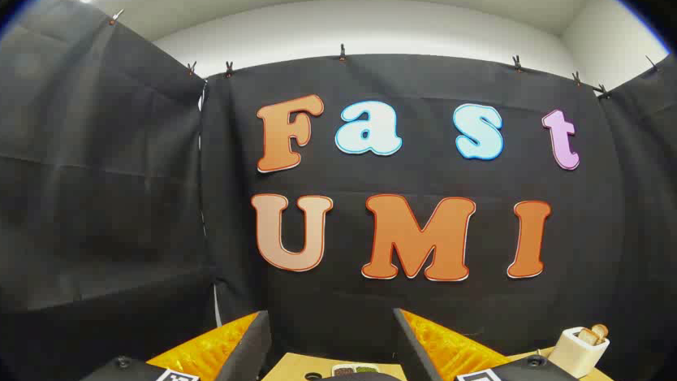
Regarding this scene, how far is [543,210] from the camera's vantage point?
0.702 metres

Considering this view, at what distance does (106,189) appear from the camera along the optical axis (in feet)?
1.641

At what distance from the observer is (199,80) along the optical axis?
3.155ft

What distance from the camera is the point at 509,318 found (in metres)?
0.663

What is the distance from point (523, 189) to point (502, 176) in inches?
4.09

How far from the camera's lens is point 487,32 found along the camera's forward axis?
104.5 cm

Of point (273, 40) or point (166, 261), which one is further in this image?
point (273, 40)

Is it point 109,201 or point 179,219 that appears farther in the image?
point 179,219

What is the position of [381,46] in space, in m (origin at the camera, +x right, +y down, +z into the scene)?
(0.195, -0.727, 0.979)

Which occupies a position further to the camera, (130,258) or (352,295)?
(352,295)

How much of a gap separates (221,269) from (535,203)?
3.935ft

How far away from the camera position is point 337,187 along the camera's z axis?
83.2cm

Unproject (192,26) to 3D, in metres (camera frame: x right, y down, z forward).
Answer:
(-0.939, -1.263, 1.183)

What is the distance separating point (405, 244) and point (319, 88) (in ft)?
2.305

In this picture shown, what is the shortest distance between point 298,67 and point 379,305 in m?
1.056

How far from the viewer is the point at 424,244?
0.753 m

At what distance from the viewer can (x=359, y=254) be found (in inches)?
31.03

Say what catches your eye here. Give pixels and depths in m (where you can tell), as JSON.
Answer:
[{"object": "small dish", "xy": [355, 369], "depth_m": 0.659}, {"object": "white chopstick holder", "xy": [578, 351]}]
